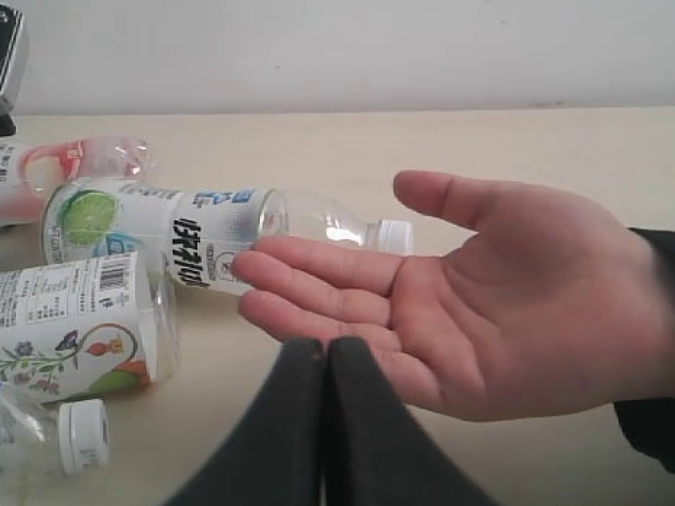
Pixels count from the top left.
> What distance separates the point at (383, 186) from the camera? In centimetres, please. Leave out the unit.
56.2
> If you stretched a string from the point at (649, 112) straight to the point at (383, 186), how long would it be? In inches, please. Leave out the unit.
10.6
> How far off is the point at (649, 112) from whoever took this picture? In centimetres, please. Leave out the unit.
64.8
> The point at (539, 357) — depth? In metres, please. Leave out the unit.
0.233
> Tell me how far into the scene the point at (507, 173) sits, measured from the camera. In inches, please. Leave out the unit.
22.5
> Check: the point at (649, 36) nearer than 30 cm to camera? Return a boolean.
False
